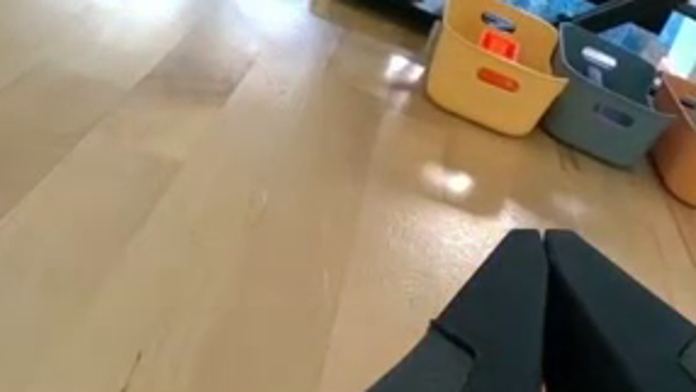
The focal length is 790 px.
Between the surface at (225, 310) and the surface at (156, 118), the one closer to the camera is the surface at (225, 310).
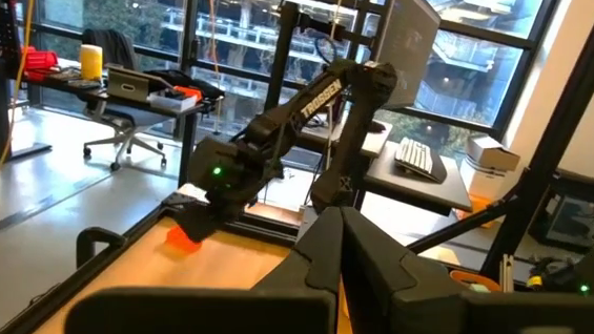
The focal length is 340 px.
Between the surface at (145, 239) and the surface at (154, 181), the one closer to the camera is the surface at (145, 239).
